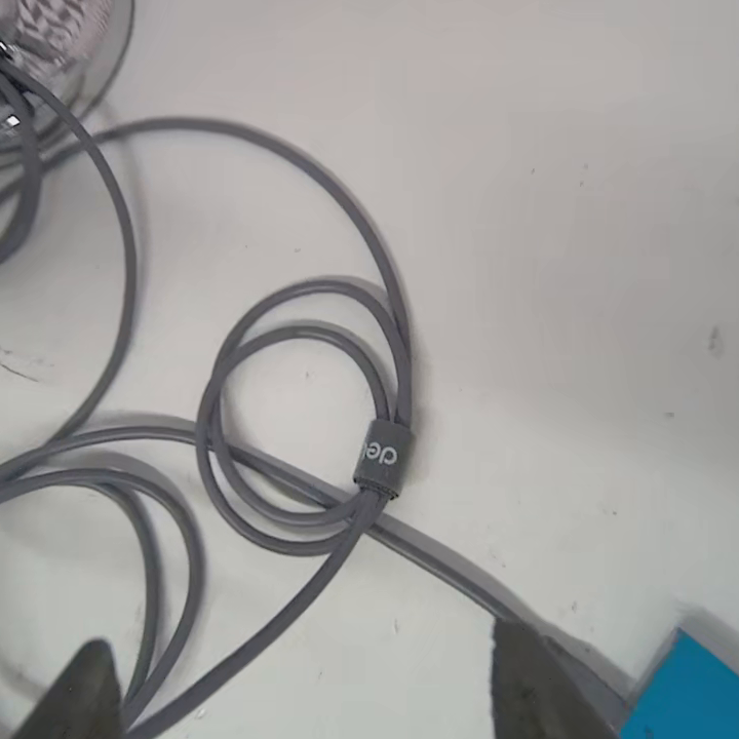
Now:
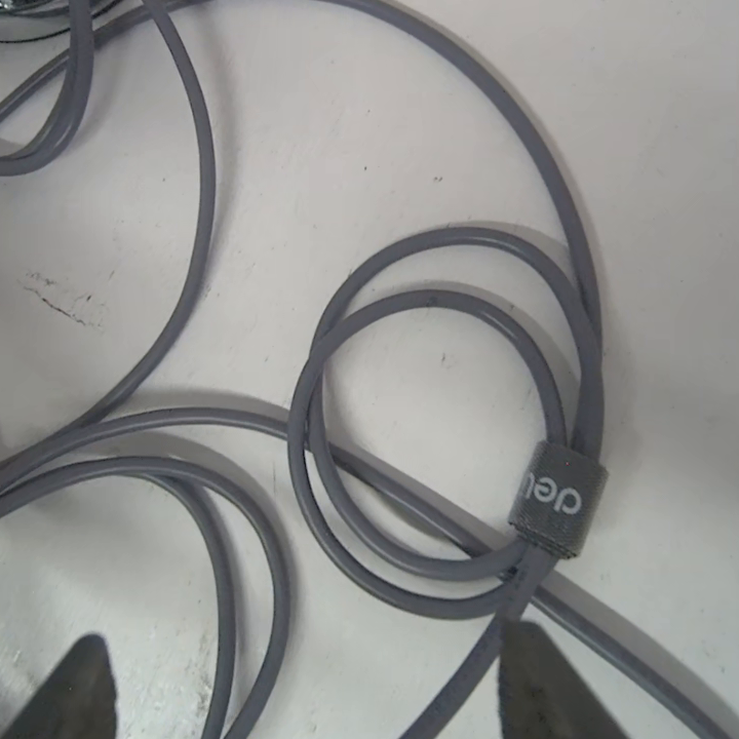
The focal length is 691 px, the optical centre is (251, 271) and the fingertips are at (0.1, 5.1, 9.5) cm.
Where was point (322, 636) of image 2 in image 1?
[222, 579]
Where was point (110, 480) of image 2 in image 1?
[58, 489]
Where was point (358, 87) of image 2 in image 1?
[238, 191]
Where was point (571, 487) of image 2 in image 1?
[390, 446]
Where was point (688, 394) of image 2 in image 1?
[468, 381]
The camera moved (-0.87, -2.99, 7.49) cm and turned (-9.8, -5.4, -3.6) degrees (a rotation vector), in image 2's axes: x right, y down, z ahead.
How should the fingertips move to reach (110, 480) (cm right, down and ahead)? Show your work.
Match in image 1: (58, 489)
Lens distortion: small
With the camera's turn undone = (58, 489) rotated by (9.8, 5.4, 3.6) degrees = (123, 352)
Disparity in y = 352 - 480 = -128 px
Pixels from centre = 352 - 271 = 81 px
Depth = (focal length × move down - pixels from centre × move ahead) / disparity = (691 × (-2.99) - 81 × 7.49) / (-128) = (-2066.09 - 606.69) / (-128) = -2672.78 / (-128) = 20.9 cm
Right of the camera ≈ -4.3 cm
Down from the camera ≈ 5.9 cm
From the fingertips = (right, down, depth) - fingertips = (-4.3, 5.9, 20.9) - (0.1, 5.1, 9.5) = (-4.4, 0.8, 11.4) cm
Would closing now pinch that exact spot? no
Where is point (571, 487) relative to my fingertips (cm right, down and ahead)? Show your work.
Match in image 1: (390, 446)
Lens distortion: small
With the camera's turn undone = (390, 446) rotated by (9.8, 5.4, 3.6) degrees = (447, 337)
Disparity in y = 337 - 487 = -150 px
Pixels from centre = 337 - 271 = 66 px
Depth = (focal length × move down - pixels from centre × move ahead) / disparity = (691 × (-2.99) - 66 × 7.49) / (-150) = (-2066.09 - 494.34) / (-150) = -2560.43 / (-150) = 17.1 cm
Right of the camera ≈ 7.9 cm
Down from the camera ≈ 5.0 cm
From the fingertips = (right, down, depth) - fingertips = (7.9, 5.0, 17.1) - (0.1, 5.1, 9.5) = (7.8, -0.1, 7.6) cm
Would closing now pinch that exact spot? no
